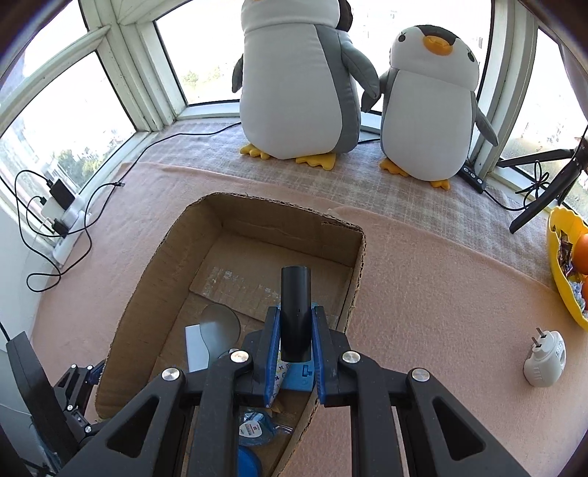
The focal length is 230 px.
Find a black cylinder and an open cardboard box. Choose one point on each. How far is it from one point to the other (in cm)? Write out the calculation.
Black cylinder: pixel (294, 297), depth: about 11.6 cm
Open cardboard box: pixel (165, 253), depth: about 18.9 cm
Difference in the image plane: about 12.3 cm
Depth difference = 18.9 - 11.6 = 7.3 cm
Distance = sqrt(difference in the image plane^2 + depth difference^2) = sqrt(12.3^2 + 7.3^2) = 14.3 cm
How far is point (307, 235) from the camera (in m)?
0.203
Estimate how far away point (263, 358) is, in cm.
7.7
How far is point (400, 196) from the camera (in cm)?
25.7
